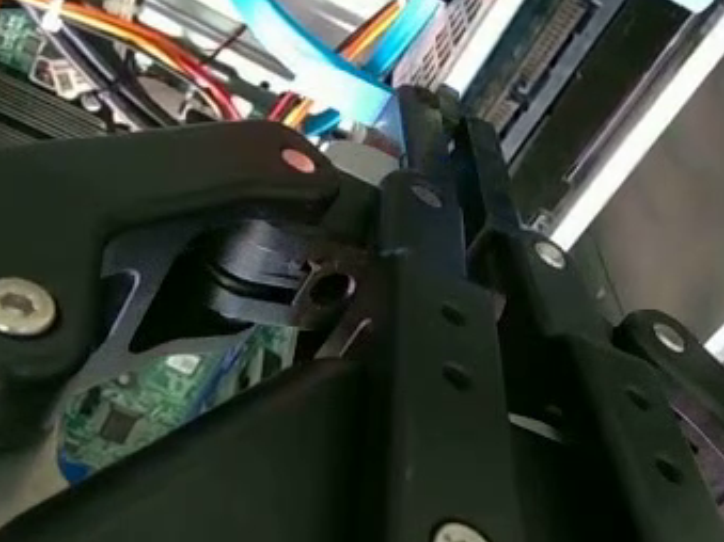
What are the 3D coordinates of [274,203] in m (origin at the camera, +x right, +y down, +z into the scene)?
(-0.011, -0.009, 0.108)

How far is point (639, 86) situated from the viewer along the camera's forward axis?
171mm

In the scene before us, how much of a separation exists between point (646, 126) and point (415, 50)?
0.08 m

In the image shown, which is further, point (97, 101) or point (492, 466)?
point (97, 101)

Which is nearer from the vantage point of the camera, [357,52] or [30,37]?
[357,52]

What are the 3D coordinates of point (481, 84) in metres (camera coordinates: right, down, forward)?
(0.025, -0.040, 0.177)

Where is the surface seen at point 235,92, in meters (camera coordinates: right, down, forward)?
(-0.049, -0.070, 0.328)

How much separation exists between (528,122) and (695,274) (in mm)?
93

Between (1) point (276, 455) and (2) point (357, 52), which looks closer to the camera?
(1) point (276, 455)

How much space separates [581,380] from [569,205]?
9.5 cm

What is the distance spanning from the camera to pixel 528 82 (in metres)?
0.17

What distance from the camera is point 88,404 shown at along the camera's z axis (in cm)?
41.2

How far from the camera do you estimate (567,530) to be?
0.08 meters

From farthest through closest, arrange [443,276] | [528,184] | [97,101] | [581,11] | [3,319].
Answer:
1. [97,101]
2. [528,184]
3. [581,11]
4. [443,276]
5. [3,319]

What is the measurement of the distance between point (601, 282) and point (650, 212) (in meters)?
0.03

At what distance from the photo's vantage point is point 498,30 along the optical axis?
0.557 ft

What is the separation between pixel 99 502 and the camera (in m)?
0.07

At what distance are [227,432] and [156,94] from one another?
0.745 feet

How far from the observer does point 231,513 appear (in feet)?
0.23

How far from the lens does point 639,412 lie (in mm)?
93

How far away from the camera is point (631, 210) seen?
0.966 feet

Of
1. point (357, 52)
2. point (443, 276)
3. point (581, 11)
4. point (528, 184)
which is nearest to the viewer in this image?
point (443, 276)

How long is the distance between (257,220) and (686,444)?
56 mm
